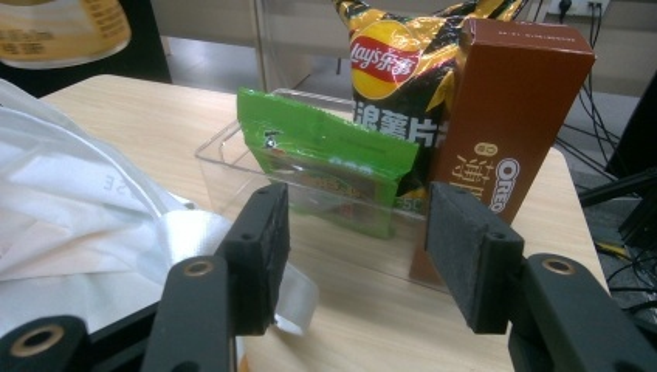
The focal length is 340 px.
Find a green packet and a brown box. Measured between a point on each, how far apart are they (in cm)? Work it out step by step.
Green packet: pixel (315, 151), depth: about 21.3 cm
Brown box: pixel (522, 61), depth: about 15.5 cm
Offset in the image plane: about 10.5 cm
Depth offset = 21.3 - 15.5 = 5.8 cm
Straight-line distance = sqrt(offset in the image plane^2 + depth offset^2) = sqrt(10.5^2 + 5.8^2) = 12.0 cm
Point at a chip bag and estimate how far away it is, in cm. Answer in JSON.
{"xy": [405, 47], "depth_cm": 23.4}
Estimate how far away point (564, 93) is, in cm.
16.0
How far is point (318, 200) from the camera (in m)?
0.269
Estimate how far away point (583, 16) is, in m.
1.157
